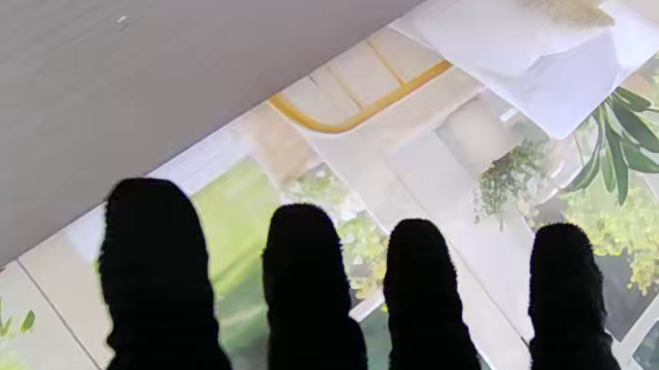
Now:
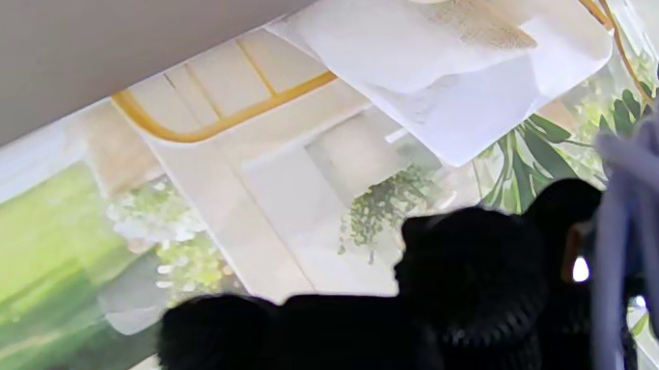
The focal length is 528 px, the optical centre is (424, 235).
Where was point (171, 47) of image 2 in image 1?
[327, 48]
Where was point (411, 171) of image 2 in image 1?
[525, 146]
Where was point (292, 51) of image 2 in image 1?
[412, 44]
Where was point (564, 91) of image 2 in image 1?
[642, 63]
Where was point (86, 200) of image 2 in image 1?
[260, 191]
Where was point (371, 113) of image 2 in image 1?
[486, 95]
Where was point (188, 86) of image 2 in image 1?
[330, 83]
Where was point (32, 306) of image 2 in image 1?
[234, 287]
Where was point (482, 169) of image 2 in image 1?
[582, 140]
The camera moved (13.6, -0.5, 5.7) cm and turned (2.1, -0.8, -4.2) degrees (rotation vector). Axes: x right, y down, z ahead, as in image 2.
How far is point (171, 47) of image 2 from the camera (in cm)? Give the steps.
Same point in image 1: (327, 48)
Lens distortion: small
Without the rotation = (327, 48) rotated by (-2.1, 0.8, 4.2) degrees = (349, 64)
Shift in x = 349 - 171 = 178 px
Pixels from centre = 349 - 424 = -75 px
Depth = (focal length * move right - pixels from centre * move ahead) / shift = (528 * 13.6 - (-75) * 5.7) / 178 = (7180.8 - (-427.5)) / 178 = 7608.3 / 178 = 42.7 cm
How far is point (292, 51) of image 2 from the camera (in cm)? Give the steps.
Same point in image 1: (412, 44)
Lens distortion: small
Without the rotation = (412, 44) rotated by (-2.1, 0.8, 4.2) degrees = (433, 66)
Shift in x = 433 - 292 = 141 px
Pixels from centre = 433 - 424 = 9 px
Depth = (focal length * move right - pixels from centre * move ahead) / shift = (528 * 13.6 - 9 * 5.7) / 141 = (7180.8 - 51.3) / 141 = 7129.5 / 141 = 50.6 cm
